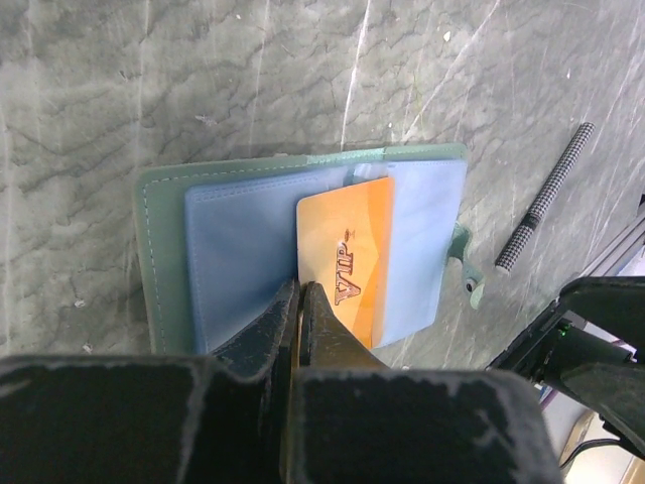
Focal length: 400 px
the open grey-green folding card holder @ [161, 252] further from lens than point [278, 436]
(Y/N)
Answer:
Y
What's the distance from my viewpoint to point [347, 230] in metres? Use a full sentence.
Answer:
The distance from the camera to point [347, 230] is 0.159 m.
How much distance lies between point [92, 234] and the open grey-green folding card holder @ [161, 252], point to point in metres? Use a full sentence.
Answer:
As the crow flies, point [92, 234] to the open grey-green folding card holder @ [161, 252] is 0.020 m.
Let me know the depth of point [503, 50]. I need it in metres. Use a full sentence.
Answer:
Relative to the camera, point [503, 50] sits at a depth of 0.200 m.
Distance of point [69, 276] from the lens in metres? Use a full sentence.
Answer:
From the lens, point [69, 276] is about 0.107 m away.
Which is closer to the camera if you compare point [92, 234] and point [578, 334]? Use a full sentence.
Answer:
Between point [92, 234] and point [578, 334], the lens is nearest to point [92, 234].
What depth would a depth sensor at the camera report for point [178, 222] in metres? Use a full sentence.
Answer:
Point [178, 222] lies at roughly 0.122 m from the camera.
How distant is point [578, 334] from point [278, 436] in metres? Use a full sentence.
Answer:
Taking depth into account, point [278, 436] and point [578, 334] are 0.389 m apart.
